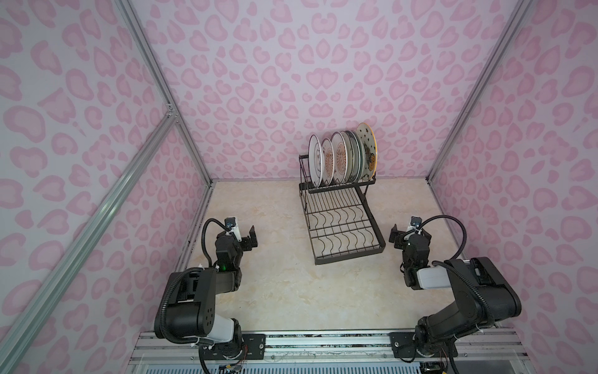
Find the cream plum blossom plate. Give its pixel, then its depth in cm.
(348, 175), 83.7 cm
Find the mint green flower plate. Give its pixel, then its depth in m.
(357, 173), 0.841 m
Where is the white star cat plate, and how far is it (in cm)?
(371, 159), 86.8 cm
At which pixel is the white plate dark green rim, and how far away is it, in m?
(356, 173), 0.841 m
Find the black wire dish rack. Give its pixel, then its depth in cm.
(343, 224), 102.7 cm
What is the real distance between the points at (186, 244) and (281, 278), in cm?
47.9
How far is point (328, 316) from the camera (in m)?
0.811
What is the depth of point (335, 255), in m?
0.936
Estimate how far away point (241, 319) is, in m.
0.808
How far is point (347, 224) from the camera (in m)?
1.023
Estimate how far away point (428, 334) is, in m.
0.652
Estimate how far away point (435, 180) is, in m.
1.236
